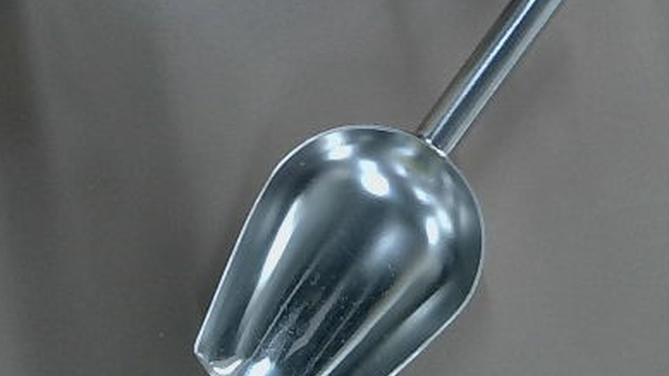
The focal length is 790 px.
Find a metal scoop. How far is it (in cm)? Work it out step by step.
Position in the image: (349, 270)
Endpoints: (351, 125), (483, 256)
Span in the image = √((483 − 351)² + (256 − 125)²) = 186 px
True span ≈ 7.8 cm
Depth = focal length × true span / span in the image = 790 × 7.8 / 186 = 33.1 cm
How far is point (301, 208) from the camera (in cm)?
35.0
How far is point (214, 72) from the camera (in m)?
0.38
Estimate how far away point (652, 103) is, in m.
0.38
